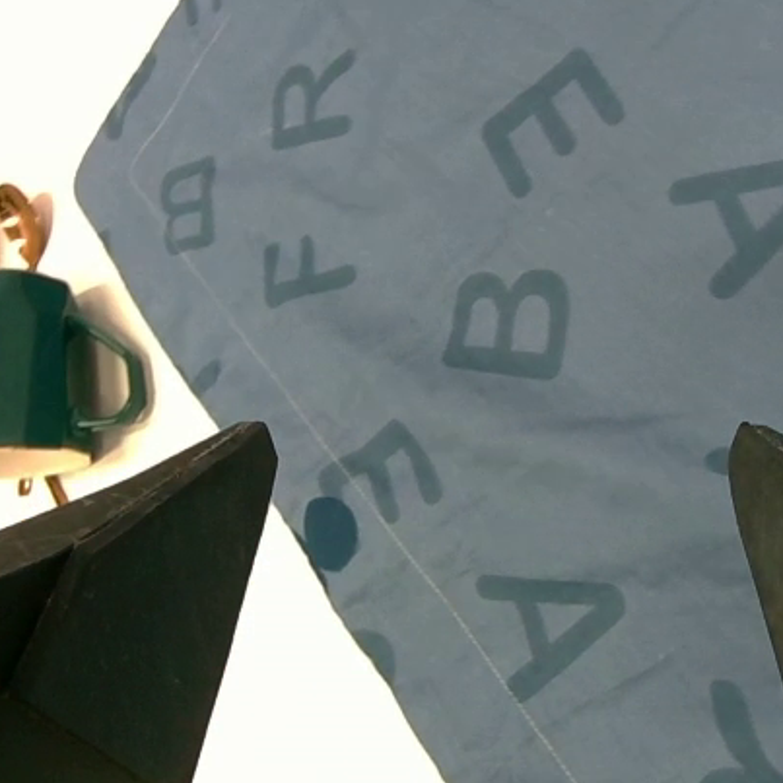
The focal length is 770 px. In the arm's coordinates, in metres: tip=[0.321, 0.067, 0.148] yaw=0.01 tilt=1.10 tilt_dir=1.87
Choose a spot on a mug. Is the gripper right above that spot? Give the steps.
Mug: at (6, 375)
Where the gripper would land: (703, 447)
Offset right in the image ≈ -0.360 m
Offset up in the image ≈ 0.040 m
Image right, in the arm's axes = (cos(yaw), sin(yaw)) = (cos(0.01), sin(0.01)) = (1.000, 0.010)
Image up, in the arm's axes = (-sin(yaw), cos(yaw)) = (-0.010, 1.000)
Move = offset right × image right + offset up × image up = -0.360 × (1.000, 0.010) + 0.040 × (-0.010, 1.000) = (-0.360, 0.036) m
Target = tip + move = (0.321, 0.067) + (-0.360, 0.036) = (-0.039, 0.103) m
Distance to move = √((-0.360)² + 0.036²) = 0.362 m
Lined up (within 0.02 m)? 0.362 ≥ 0.02, so no
